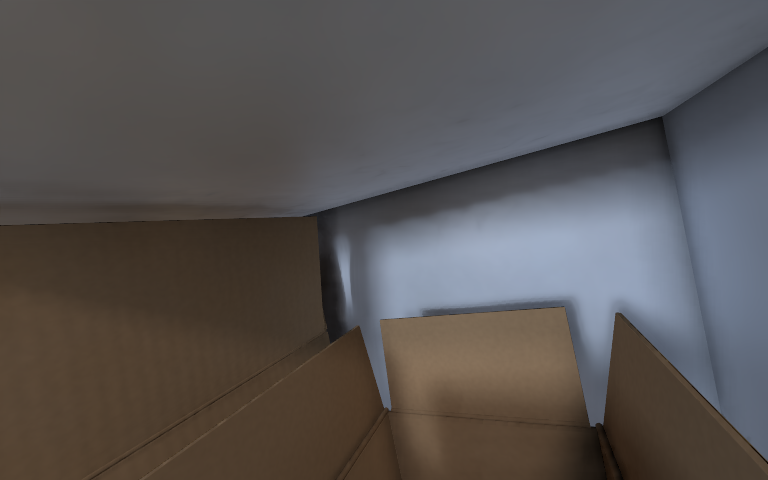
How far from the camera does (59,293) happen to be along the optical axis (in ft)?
0.541

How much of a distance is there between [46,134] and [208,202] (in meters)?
0.148

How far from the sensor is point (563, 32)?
10.5 cm

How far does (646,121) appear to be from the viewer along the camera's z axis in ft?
0.913

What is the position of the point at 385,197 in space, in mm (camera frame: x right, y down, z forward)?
(2, -58, 398)

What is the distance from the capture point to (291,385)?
21.6cm

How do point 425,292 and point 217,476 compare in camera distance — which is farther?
point 425,292

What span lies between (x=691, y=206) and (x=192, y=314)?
1.405ft

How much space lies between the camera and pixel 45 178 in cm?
13.7

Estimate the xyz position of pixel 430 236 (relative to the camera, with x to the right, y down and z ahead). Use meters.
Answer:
(0.060, -0.004, 0.377)

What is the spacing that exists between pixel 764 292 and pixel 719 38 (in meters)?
0.169

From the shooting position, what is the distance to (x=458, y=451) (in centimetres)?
27.8

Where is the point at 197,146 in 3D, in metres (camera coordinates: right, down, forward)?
(-0.087, -0.043, 0.136)

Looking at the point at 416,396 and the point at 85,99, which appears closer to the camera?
the point at 85,99

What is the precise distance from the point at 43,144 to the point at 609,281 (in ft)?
1.359

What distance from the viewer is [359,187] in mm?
318

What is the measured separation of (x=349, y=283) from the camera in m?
0.435

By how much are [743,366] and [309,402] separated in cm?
33.9

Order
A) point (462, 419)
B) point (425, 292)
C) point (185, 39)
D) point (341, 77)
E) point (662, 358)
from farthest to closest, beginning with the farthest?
point (425, 292), point (462, 419), point (662, 358), point (341, 77), point (185, 39)

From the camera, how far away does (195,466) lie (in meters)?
0.151

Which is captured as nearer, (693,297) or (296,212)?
(693,297)

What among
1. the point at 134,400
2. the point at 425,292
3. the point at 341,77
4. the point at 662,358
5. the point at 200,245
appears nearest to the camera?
the point at 341,77

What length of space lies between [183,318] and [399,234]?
253 mm
